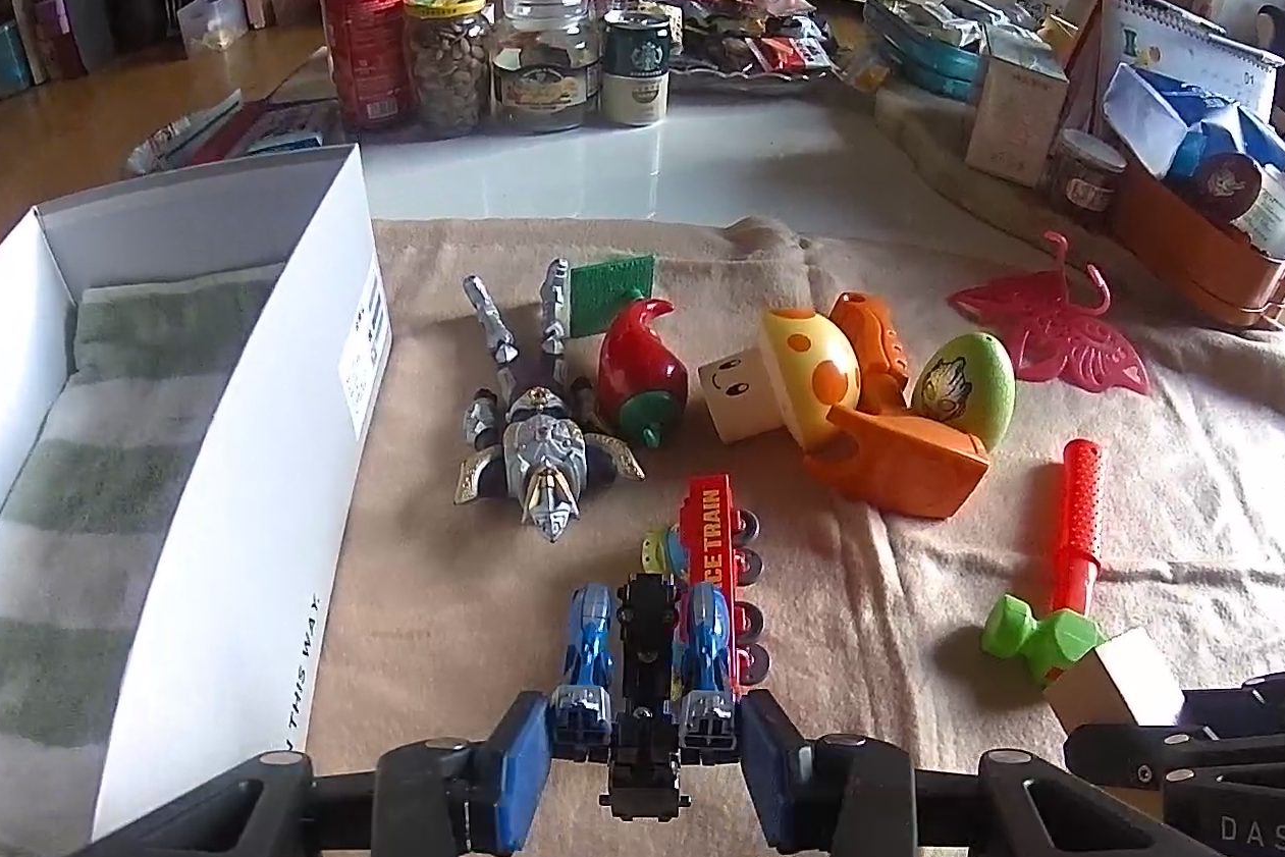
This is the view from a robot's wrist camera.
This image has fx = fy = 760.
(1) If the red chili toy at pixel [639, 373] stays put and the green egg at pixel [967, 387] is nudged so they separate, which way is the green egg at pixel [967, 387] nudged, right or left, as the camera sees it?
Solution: right
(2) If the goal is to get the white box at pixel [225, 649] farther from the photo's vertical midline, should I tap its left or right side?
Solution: right
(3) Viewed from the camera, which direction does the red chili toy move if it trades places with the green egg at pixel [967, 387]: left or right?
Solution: right
